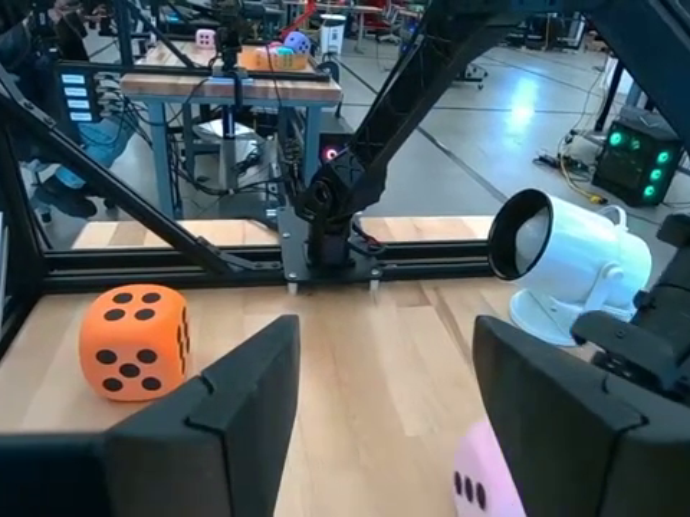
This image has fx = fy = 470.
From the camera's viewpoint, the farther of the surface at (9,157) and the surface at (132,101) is the surface at (132,101).
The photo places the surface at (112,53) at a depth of 1.78 m.
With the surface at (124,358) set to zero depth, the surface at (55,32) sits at 1.25 m.
